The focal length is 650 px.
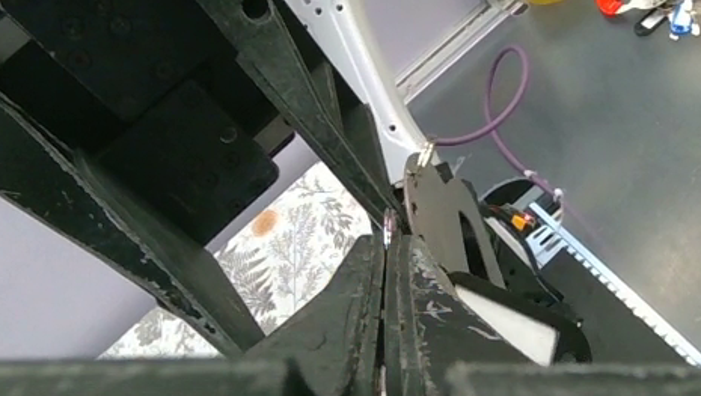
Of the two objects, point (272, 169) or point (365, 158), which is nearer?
point (365, 158)

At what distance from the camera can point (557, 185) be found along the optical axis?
0.631 m

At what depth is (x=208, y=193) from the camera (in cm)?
22.2

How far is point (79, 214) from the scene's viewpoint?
0.172m

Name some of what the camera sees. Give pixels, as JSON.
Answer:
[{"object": "white label", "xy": [511, 324]}]

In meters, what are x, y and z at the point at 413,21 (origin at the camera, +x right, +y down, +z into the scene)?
(0.083, -0.228, 0.825)

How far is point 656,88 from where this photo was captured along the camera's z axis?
2.048 ft

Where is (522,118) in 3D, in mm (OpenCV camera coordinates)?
(193, -89, 707)

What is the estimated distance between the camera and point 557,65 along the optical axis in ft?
2.358

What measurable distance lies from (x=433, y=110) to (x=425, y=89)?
0.043m

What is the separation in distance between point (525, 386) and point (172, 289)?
0.480 feet

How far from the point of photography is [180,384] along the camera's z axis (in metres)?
0.034

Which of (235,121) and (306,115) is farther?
(235,121)

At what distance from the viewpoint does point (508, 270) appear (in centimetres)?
60.0

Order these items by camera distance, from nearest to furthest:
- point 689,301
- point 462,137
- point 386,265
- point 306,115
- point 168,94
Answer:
point 386,265
point 306,115
point 168,94
point 689,301
point 462,137

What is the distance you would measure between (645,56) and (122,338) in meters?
0.738

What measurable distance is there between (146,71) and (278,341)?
0.431 feet

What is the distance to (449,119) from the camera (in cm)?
77.2
